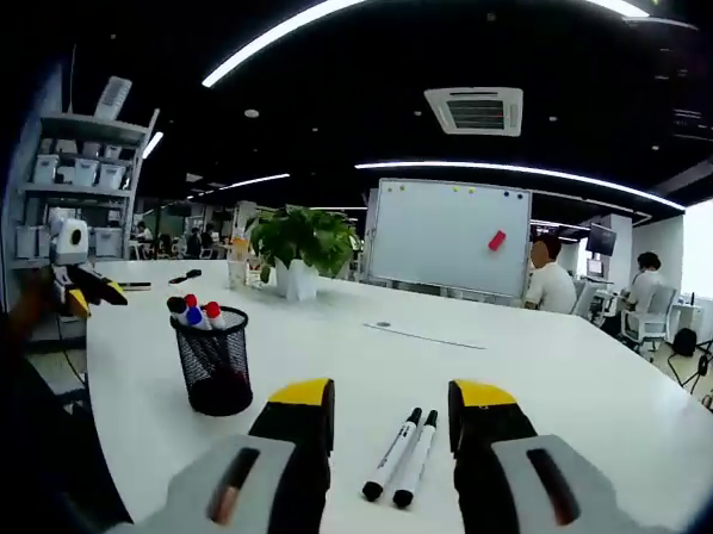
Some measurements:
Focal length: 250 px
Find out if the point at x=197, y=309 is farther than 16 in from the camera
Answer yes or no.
no
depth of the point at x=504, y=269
It's 117.1 cm away.
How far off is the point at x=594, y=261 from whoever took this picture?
Somewhere near 220.9 cm.
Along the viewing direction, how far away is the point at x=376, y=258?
About 151.4 cm.
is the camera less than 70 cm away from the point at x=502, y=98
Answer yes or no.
no
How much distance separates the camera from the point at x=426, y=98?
Its depth is about 203.6 cm.
